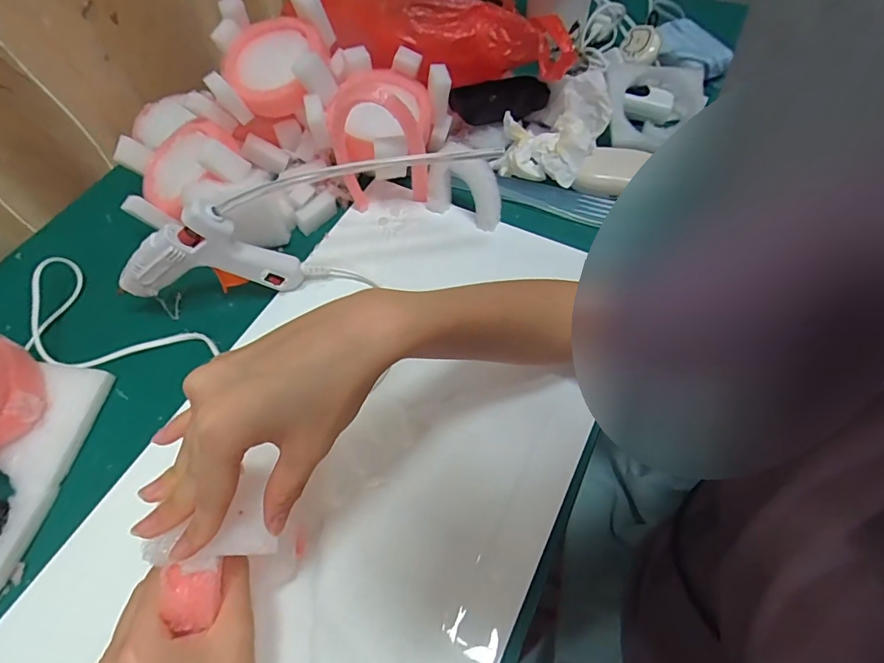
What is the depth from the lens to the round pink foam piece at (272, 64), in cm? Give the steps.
Edges: (223, 59), (327, 59)
Physical span across the view: about 10.1 cm
Span in pixels = 327 - 223 = 104 px
Focal length: about 480 px
Distance = focal length * physical span / span in pixels = 480 * 10.1 / 104 = 46.6 cm
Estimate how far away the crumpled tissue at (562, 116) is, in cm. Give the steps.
Edges: (502, 125), (608, 125)
Physical span across the view: about 11.1 cm
Span in pixels = 608 - 502 = 106 px
Distance = focal length * physical span / span in pixels = 480 * 11.1 / 106 = 50.3 cm
